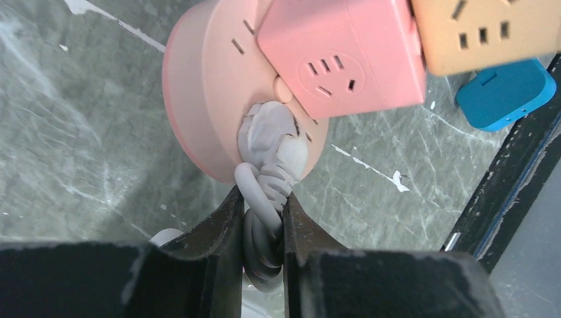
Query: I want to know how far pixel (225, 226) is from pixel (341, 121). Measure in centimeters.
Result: 17.8 centimeters
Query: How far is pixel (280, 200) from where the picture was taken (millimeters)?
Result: 119 millimeters
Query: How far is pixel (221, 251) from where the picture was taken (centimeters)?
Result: 7.1 centimeters
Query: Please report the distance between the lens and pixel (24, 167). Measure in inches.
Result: 6.7 inches
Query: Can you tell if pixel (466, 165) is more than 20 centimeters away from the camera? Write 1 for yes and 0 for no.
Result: 1
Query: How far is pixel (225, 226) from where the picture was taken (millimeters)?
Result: 93 millimeters
